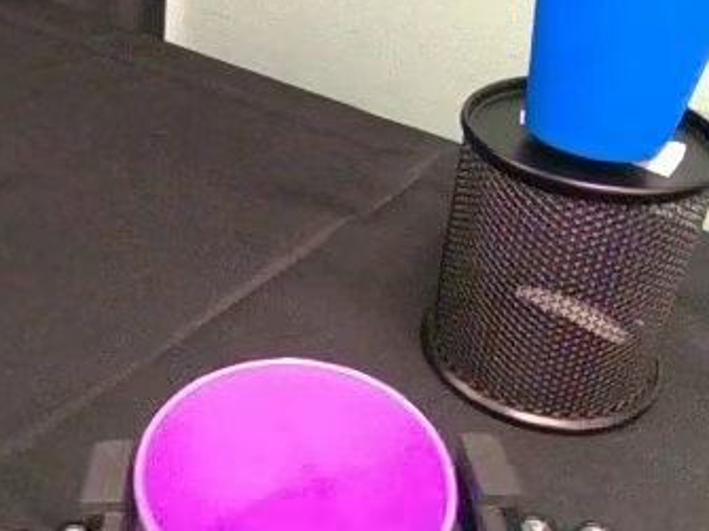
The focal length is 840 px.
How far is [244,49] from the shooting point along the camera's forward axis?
95.5cm

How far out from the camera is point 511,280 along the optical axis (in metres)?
0.281

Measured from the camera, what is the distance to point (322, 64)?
2.959 feet

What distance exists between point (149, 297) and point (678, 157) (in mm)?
202

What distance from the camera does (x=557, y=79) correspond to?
252mm

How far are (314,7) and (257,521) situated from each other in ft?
2.538

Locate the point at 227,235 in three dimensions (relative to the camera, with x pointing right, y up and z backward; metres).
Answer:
(-0.060, 0.014, -0.388)

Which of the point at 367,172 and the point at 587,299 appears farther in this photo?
the point at 367,172

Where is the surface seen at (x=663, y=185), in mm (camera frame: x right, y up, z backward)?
(89, 24, -256)

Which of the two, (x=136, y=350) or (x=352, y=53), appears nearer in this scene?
(x=136, y=350)

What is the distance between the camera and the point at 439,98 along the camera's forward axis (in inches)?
33.16

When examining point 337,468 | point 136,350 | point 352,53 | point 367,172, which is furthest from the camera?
point 352,53

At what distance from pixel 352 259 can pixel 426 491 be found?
0.753 feet

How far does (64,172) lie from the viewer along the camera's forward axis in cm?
42.2

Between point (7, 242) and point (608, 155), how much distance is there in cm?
25.5

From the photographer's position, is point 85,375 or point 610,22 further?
point 85,375

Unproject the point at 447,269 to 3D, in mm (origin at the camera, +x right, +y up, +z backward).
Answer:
(33, -1, -310)

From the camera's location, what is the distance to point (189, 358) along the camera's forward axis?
31.2 centimetres

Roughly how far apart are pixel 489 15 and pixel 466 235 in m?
0.538

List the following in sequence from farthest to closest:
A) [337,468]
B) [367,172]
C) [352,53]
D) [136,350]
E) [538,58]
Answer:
[352,53]
[367,172]
[136,350]
[538,58]
[337,468]

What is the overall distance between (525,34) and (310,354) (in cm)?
53.1

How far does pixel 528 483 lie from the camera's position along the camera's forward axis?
0.285 m

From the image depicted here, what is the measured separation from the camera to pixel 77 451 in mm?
268
